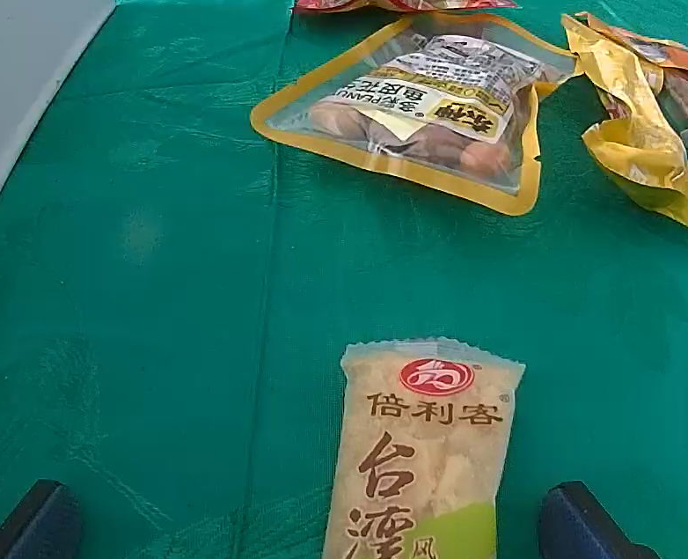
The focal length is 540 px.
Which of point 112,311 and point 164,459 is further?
point 112,311

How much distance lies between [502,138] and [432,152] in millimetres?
24

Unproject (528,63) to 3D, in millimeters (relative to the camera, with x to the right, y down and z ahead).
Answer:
(78, -92, 207)

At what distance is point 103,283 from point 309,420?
0.07 m

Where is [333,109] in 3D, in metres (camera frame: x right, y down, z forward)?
(-0.003, -0.058, 0.178)

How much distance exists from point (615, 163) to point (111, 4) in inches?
11.57

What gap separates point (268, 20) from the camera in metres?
0.27

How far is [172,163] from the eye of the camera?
0.18 meters

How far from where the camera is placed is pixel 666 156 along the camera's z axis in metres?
0.17

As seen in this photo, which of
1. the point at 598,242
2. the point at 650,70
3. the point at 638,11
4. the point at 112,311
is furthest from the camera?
the point at 638,11

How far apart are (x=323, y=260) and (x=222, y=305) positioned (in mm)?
32

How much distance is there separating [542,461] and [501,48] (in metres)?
0.17

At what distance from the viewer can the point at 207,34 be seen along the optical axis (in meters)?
0.26

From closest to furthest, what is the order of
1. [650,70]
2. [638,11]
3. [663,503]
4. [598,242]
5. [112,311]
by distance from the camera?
1. [663,503]
2. [112,311]
3. [598,242]
4. [650,70]
5. [638,11]

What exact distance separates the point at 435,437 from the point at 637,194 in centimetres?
12.9

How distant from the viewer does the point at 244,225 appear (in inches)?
6.41

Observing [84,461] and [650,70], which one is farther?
[650,70]

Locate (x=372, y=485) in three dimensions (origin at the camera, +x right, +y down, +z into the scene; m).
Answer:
(0.005, 0.037, 0.092)

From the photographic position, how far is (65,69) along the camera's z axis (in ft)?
0.75

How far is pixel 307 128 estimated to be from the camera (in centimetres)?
18.3

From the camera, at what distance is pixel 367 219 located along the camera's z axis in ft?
0.55

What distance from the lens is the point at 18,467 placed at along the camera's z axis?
4.23 inches
